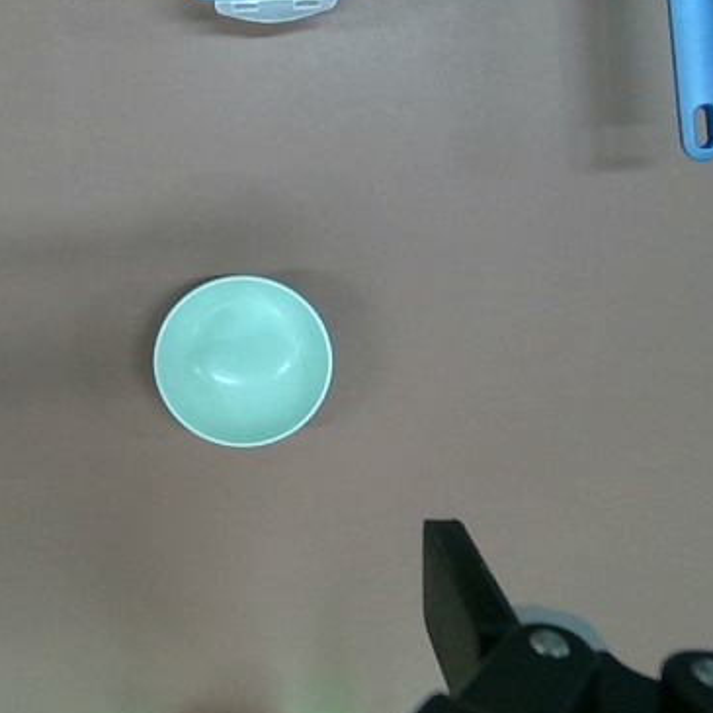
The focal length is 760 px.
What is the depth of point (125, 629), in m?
0.666
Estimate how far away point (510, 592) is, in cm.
65.5
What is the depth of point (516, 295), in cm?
60.8
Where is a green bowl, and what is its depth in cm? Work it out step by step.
Pixel: (243, 350)
Endpoints: (155, 361), (331, 361)
Apparent span = 331 - 155 = 176 px
Real span ≈ 13.8 cm
Distance from the camera = focal length * real span / apparent span = 760 * 13.8 / 176 = 59.6 cm
